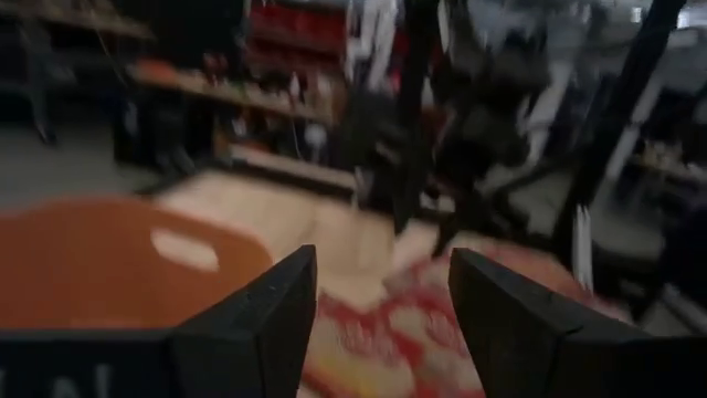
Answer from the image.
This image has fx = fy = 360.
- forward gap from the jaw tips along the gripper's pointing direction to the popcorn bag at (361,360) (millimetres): 171
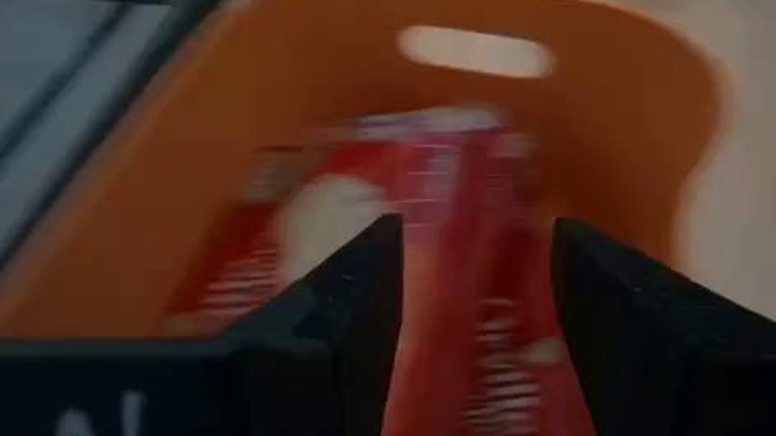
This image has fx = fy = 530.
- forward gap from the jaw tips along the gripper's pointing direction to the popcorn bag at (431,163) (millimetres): 99
